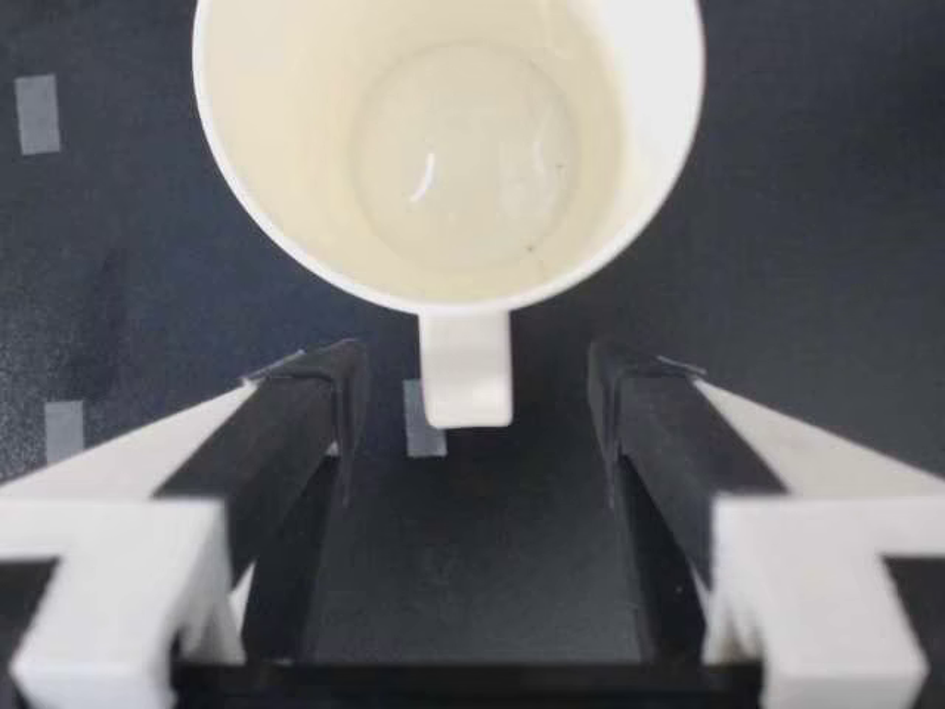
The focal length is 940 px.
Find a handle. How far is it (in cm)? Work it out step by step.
Pixel: (468, 377)
Edges: (421, 371), (511, 367)
Span in the image = √((511 - 421)² + (371 - 367)²) = 90 px
Actual span ≈ 1.6 cm
Depth = focal length · actual span / span in the image = 940 · 1.6 / 90 = 16.7 cm
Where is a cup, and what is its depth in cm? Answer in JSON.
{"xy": [445, 164], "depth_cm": 22.7}
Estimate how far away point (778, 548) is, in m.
0.063
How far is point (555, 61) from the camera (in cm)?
21.1
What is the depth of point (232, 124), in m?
0.151
